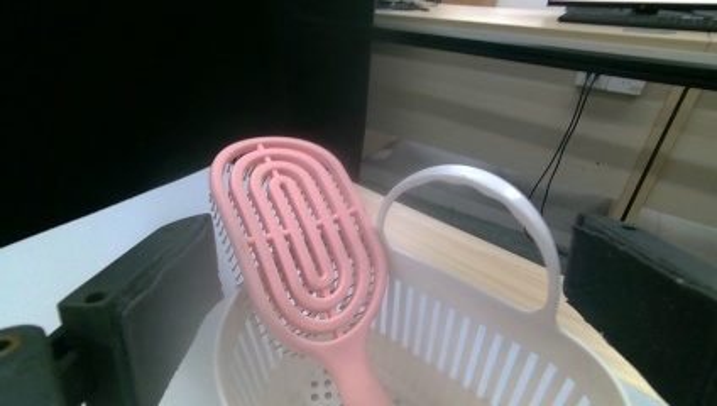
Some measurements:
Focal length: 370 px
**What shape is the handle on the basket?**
A curved arch

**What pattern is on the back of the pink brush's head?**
Nested oval rings with gaps

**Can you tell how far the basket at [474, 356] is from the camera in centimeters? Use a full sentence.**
The basket at [474, 356] lies at roughly 18.5 cm from the camera.

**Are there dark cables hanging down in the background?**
Yes, on the right

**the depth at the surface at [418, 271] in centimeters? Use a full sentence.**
Along the camera's viewing axis, the surface at [418, 271] is 19.0 cm out.

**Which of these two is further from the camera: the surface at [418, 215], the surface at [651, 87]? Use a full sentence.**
Comparing the surface at [418, 215] with the surface at [651, 87], the object at greater depth is the surface at [651, 87].

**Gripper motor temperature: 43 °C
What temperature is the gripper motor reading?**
43 °C

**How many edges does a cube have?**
Twelve

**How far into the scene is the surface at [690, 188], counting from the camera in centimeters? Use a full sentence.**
The range from the camera to the surface at [690, 188] is 106.3 cm.

